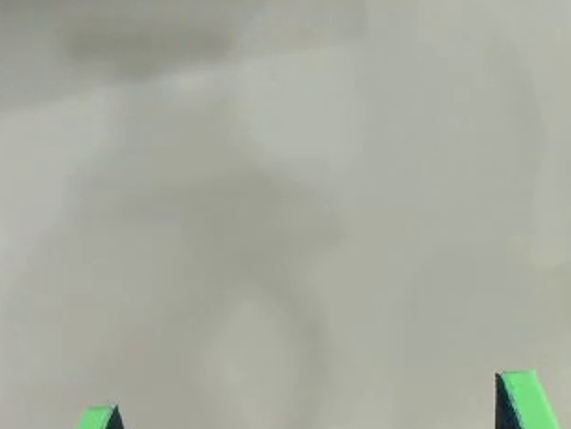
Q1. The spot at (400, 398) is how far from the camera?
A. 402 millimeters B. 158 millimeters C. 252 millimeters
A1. A

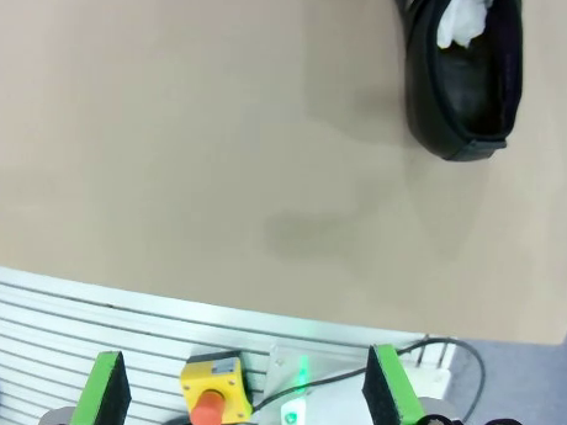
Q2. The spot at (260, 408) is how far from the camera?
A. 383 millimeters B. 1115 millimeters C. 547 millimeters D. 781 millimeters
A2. C

